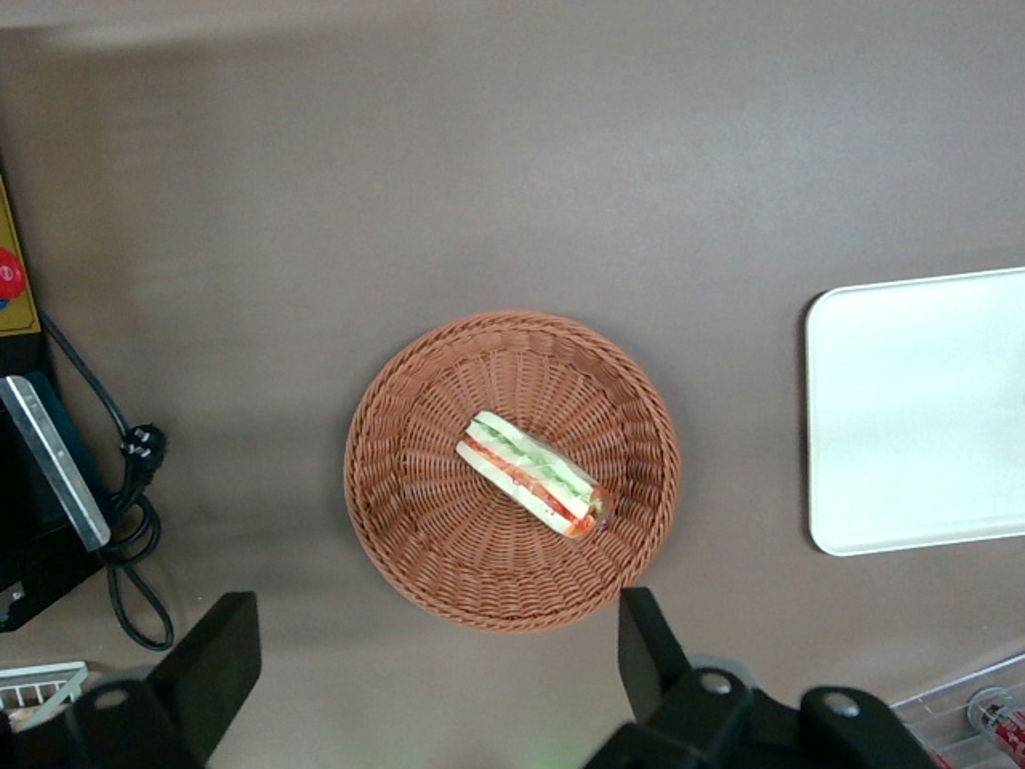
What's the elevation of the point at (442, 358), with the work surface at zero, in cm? It's 2.9 centimetres up.
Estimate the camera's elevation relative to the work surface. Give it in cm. The camera is at 57.4 centimetres.
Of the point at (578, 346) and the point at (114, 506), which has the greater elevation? It's the point at (578, 346).
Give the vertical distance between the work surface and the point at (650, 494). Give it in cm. Its height is 4.2 centimetres.
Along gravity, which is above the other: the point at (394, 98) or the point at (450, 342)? It's the point at (450, 342).
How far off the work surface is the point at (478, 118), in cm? Its height is 0.0 centimetres.
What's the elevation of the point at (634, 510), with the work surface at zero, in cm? Its height is 3.2 centimetres.
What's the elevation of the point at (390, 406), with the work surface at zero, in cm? It's 3.6 centimetres up.
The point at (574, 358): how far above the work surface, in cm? Its height is 2.5 centimetres.
